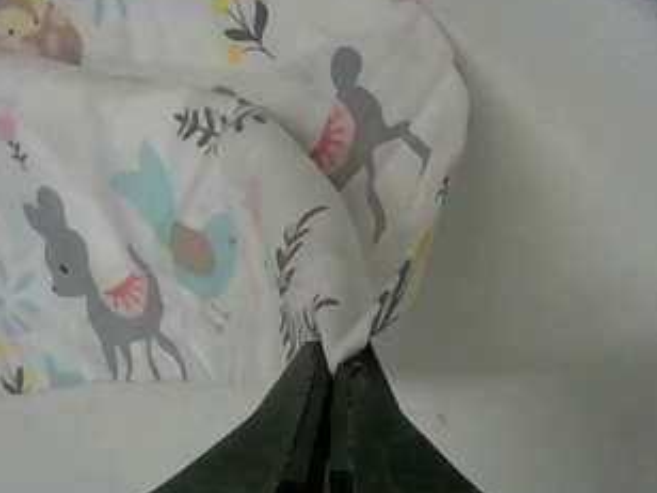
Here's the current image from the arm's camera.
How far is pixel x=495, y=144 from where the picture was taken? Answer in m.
Roughly 0.250 metres.
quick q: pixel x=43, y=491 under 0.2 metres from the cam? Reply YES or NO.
NO.
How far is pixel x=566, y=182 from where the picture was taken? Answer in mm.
Roughly 241 millimetres.
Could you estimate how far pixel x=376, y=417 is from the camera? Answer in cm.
Roughly 10.5 centimetres.
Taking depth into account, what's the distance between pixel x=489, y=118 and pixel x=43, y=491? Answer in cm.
Roughly 27.9 centimetres.
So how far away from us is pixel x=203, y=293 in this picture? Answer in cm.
Roughly 29.3 centimetres.
